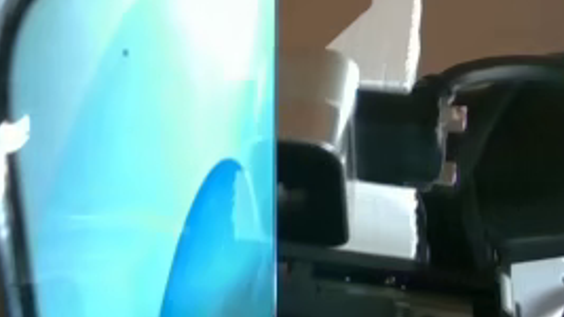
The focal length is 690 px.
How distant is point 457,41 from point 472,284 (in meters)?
0.749

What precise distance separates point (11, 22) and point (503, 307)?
0.149m

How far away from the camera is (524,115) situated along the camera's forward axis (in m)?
0.216

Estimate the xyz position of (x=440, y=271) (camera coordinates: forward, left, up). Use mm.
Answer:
(172, -40, -28)

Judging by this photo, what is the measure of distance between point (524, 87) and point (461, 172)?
0.111ft

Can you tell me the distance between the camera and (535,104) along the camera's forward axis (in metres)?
0.216

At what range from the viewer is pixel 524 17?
84.5 cm

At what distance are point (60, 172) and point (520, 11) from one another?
2.857 ft

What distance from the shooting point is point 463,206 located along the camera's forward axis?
0.222m

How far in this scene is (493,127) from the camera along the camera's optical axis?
219 mm

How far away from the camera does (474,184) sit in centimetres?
22.1

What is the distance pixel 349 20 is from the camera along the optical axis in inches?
34.48

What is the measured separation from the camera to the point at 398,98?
0.407 ft

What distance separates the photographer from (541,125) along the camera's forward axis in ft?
0.706

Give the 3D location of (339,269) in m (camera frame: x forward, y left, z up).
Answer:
(0.171, -0.014, -0.027)

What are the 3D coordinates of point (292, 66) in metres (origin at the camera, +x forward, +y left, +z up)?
(0.126, -0.002, 0.017)
